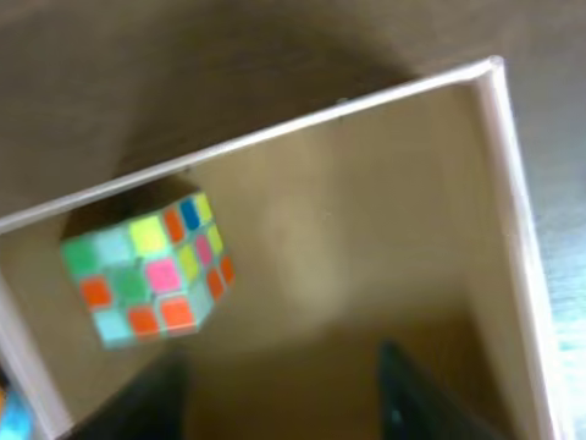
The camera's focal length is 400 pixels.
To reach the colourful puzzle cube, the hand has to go left.
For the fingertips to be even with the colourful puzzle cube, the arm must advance 8.3 cm.
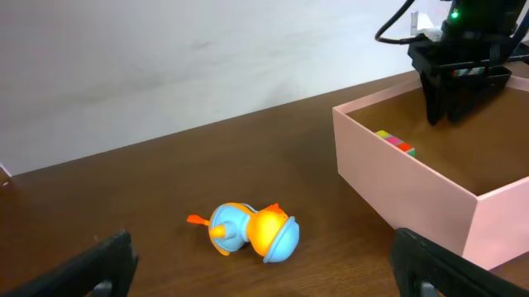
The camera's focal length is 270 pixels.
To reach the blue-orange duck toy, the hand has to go left.
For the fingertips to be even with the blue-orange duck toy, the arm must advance 14.3 cm.
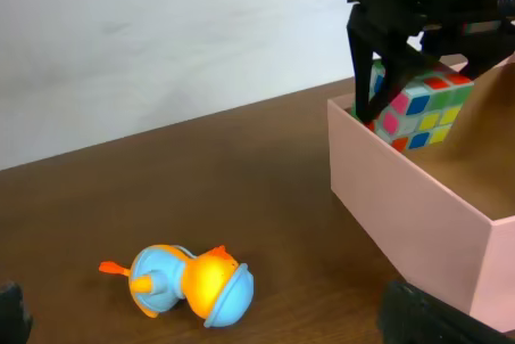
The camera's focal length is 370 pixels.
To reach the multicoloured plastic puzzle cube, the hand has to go right.
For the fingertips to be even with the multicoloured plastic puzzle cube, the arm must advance 20.2 cm.
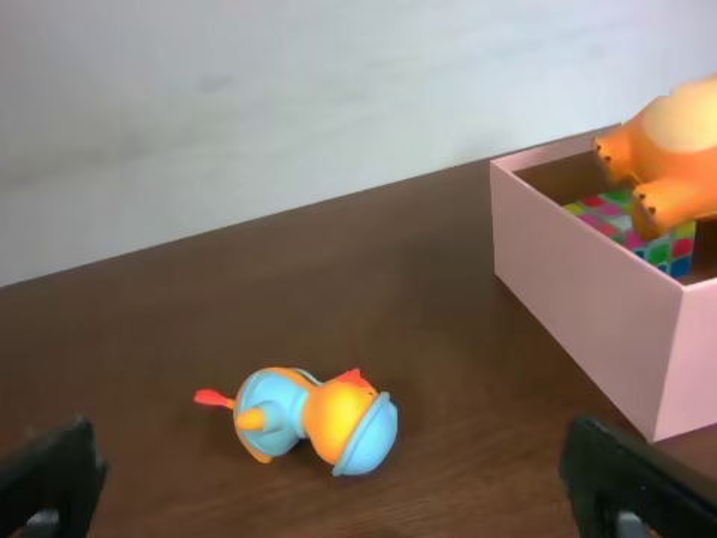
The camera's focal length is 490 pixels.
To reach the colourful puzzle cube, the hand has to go right.
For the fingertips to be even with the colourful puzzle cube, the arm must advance 27.1 cm.
